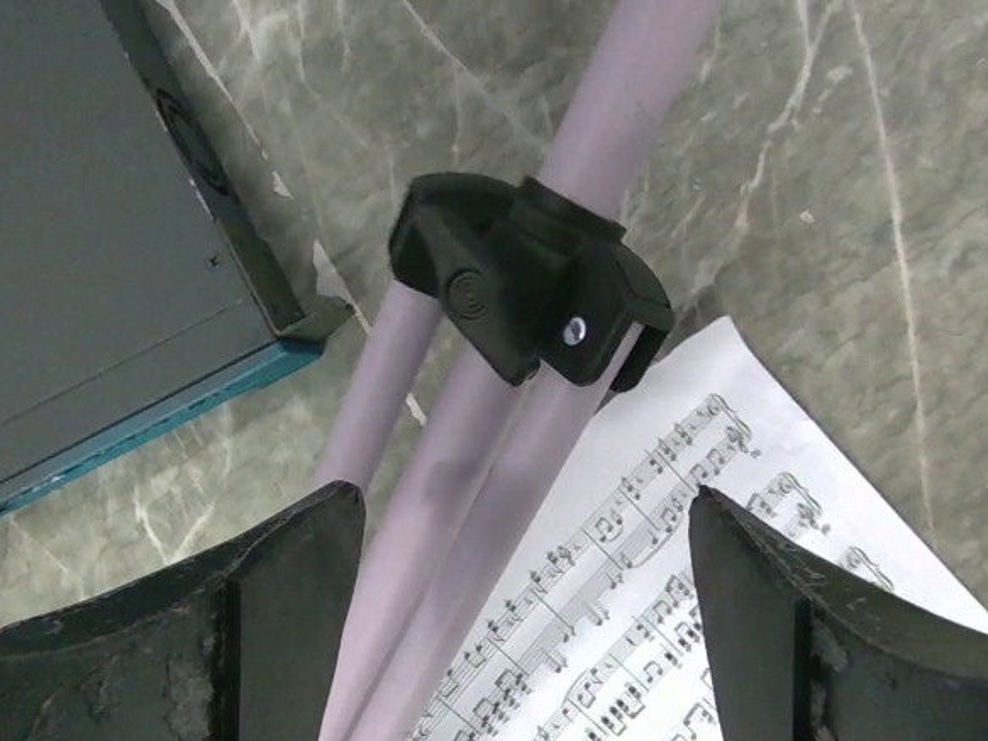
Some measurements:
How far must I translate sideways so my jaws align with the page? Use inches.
right: 0.5

